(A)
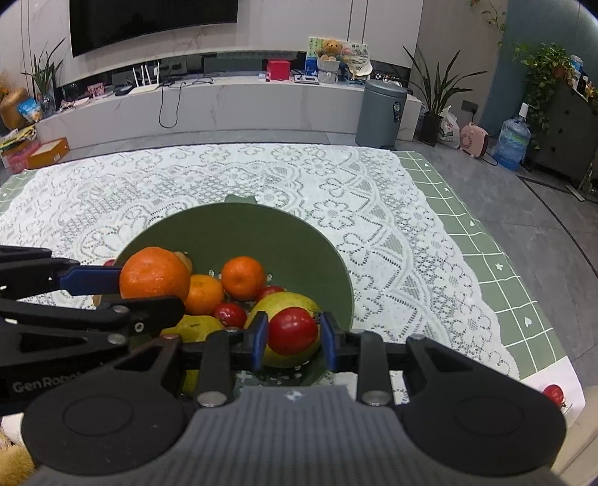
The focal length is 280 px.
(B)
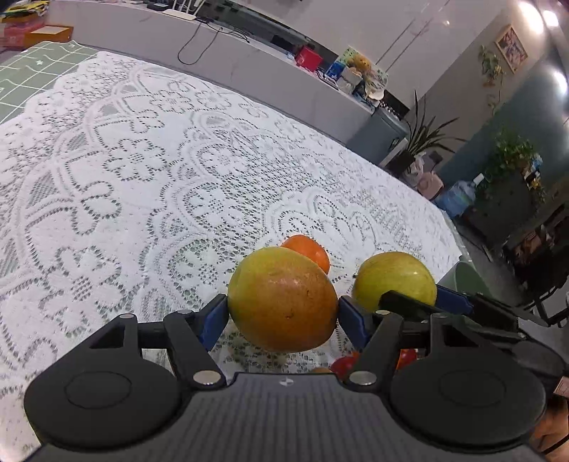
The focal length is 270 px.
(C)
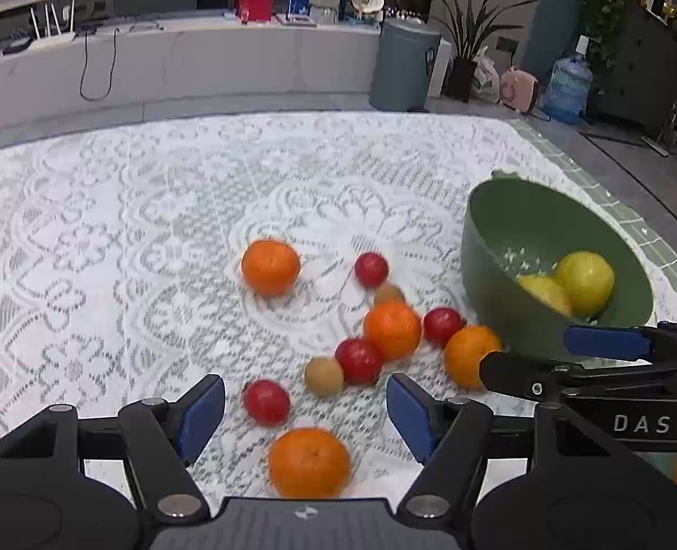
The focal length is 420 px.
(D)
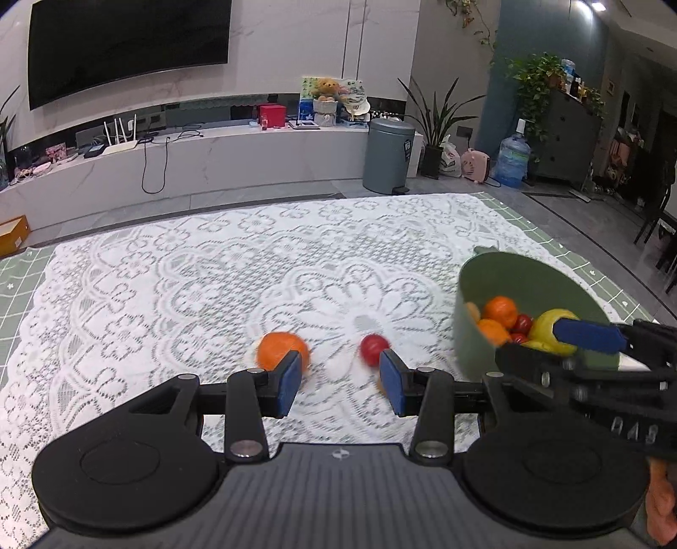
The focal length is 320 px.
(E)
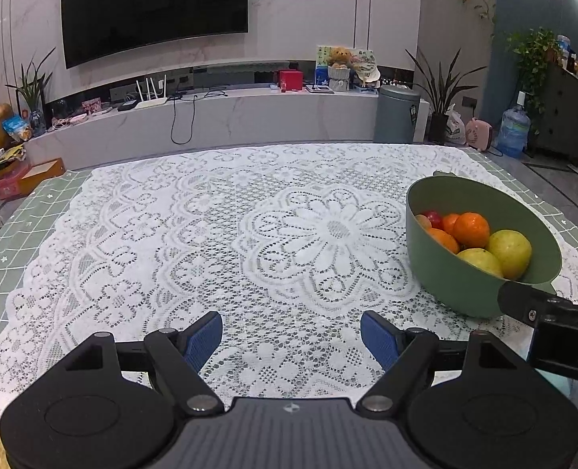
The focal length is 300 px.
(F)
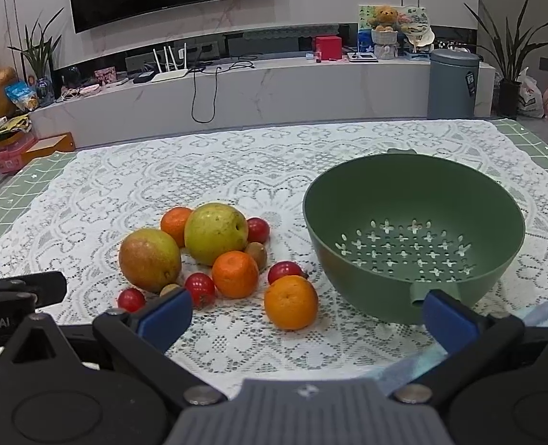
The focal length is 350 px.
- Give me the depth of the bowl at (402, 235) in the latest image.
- 38.5cm
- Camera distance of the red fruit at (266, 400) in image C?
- 25.2cm
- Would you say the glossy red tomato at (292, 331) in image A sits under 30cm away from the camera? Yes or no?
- yes
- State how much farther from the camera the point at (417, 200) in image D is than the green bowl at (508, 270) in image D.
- 29.5cm
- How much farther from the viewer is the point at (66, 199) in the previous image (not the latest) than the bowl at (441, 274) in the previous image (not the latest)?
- 21.8cm
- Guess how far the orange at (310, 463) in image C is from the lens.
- 21.2cm
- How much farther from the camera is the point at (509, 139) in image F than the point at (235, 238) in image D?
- 11.4cm
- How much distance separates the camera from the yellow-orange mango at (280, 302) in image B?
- 12.3cm
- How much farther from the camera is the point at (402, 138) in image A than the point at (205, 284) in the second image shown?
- 149.8cm
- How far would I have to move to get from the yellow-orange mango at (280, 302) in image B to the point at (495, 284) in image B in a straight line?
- 330.2cm
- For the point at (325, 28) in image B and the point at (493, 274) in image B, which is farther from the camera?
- the point at (493, 274) in image B
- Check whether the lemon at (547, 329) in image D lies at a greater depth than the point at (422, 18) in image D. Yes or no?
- no
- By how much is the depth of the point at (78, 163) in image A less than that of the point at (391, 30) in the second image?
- 80.4cm
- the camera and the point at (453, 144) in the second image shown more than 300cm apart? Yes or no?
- no
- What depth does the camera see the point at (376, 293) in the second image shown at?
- 18.5cm
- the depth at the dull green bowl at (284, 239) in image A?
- 26.8cm
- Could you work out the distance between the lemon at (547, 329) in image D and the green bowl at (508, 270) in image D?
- 8.9cm
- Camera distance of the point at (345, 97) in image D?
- 169.2cm
